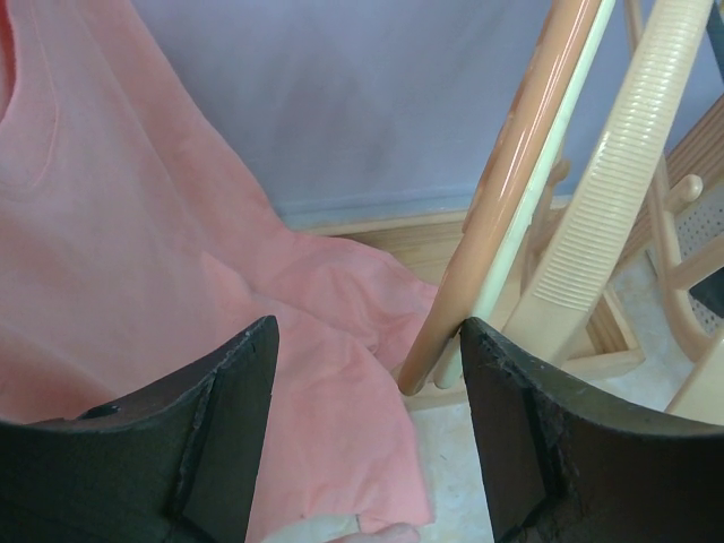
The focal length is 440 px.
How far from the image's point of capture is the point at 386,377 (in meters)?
0.462

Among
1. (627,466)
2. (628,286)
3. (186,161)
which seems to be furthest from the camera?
(628,286)

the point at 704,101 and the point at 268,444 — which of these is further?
the point at 704,101

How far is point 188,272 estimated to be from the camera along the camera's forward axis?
39.1 centimetres

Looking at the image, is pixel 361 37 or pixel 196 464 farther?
pixel 361 37

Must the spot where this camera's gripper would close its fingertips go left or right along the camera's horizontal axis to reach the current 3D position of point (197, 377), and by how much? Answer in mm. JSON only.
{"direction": "left", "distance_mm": 38}

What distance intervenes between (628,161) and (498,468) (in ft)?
0.318

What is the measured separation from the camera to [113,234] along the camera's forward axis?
9.33 inches

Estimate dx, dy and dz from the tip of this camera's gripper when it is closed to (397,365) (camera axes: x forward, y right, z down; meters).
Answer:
(0.379, 0.035, 0.093)

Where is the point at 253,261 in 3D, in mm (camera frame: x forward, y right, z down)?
(508, -131, -12)

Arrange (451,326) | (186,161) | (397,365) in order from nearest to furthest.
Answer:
(451,326) → (186,161) → (397,365)

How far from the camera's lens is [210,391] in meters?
0.091

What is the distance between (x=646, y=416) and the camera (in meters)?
0.069

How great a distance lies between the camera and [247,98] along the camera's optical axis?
0.507m

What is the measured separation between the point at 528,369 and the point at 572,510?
1.31 inches

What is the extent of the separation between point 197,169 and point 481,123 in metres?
0.374

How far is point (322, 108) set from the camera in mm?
533

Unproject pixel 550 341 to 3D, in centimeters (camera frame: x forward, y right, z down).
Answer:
(14.1, 5.9, 2.2)

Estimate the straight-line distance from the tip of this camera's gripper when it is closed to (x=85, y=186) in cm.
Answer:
16.6

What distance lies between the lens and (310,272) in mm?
516

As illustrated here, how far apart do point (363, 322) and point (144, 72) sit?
0.328m

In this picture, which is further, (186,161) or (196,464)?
(186,161)

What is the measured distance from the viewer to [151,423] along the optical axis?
0.068 metres

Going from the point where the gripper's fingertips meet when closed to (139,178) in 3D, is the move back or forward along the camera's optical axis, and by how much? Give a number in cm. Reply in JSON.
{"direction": "forward", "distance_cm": 15.2}

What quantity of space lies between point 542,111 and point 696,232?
1.688 feet

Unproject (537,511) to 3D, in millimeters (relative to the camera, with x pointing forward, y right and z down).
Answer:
(79, 31, 43)

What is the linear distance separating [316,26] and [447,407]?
0.440m
